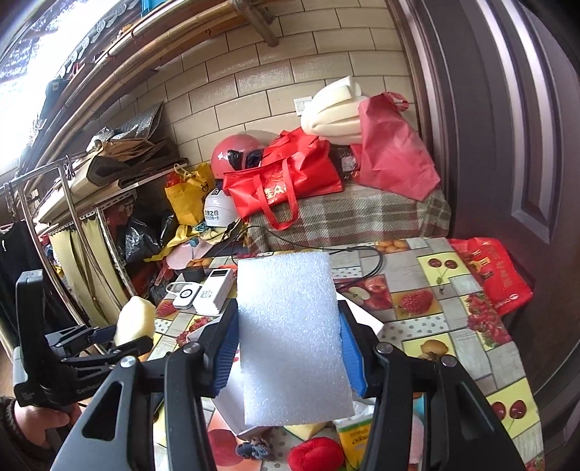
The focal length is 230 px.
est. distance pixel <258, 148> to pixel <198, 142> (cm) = 41
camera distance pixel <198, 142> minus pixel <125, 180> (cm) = 36
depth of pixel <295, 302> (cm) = 11
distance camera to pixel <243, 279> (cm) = 12
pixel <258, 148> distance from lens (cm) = 86
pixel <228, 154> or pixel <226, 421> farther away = pixel <228, 154>
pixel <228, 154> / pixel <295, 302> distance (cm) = 83
